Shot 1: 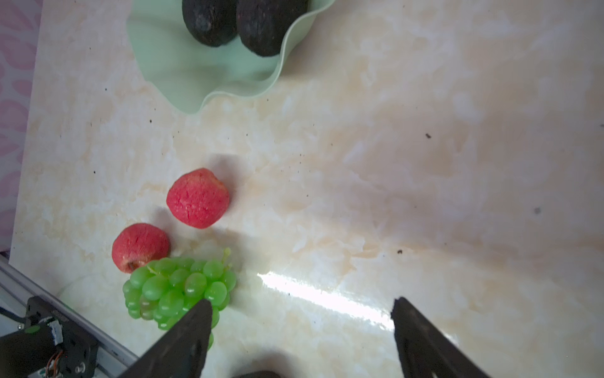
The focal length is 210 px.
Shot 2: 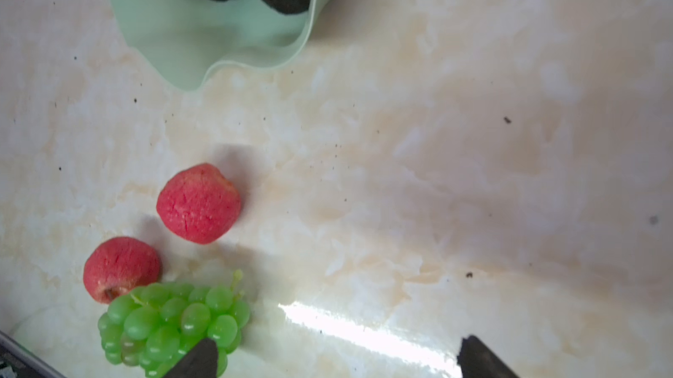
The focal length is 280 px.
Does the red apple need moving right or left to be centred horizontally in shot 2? right
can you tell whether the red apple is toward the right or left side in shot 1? left
